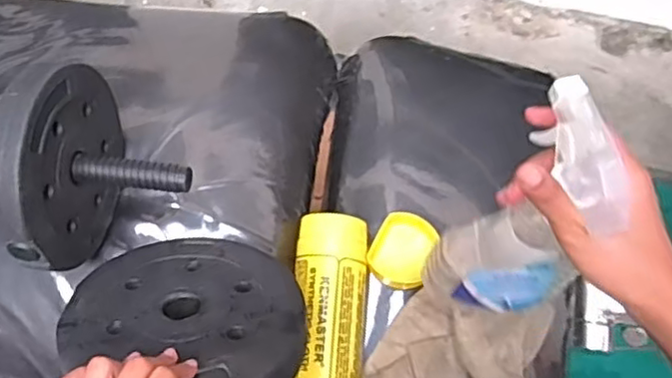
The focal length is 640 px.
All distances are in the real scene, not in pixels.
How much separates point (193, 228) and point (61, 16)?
350mm

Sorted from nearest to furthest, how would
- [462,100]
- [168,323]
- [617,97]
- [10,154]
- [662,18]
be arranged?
1. [10,154]
2. [168,323]
3. [462,100]
4. [617,97]
5. [662,18]

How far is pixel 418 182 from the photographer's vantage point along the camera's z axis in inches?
30.72

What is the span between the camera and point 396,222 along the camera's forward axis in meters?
0.63

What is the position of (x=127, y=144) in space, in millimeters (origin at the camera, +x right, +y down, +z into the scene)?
(-215, -46, 626)

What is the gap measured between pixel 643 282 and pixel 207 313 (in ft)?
0.94

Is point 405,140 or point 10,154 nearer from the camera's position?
point 10,154

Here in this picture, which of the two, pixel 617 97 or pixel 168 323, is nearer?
pixel 168 323

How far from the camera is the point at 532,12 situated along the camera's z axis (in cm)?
145.5

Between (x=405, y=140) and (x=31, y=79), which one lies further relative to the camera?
(x=405, y=140)

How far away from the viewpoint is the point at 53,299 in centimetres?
57.2

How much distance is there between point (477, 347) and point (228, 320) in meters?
0.23

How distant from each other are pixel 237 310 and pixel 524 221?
215 mm

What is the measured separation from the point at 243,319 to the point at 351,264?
142mm

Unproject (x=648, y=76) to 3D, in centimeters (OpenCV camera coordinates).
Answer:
(61.0, -22.8, 140.8)

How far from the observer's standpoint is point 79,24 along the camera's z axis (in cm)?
75.3

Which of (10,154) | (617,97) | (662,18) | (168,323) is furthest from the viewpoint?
(662,18)

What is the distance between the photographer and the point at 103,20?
0.77 m

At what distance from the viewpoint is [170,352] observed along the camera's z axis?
443 mm

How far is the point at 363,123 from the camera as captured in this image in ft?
2.34

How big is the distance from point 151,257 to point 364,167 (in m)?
0.26

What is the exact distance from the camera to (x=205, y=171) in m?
0.88

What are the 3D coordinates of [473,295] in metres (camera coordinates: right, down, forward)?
(0.103, 0.083, 0.529)
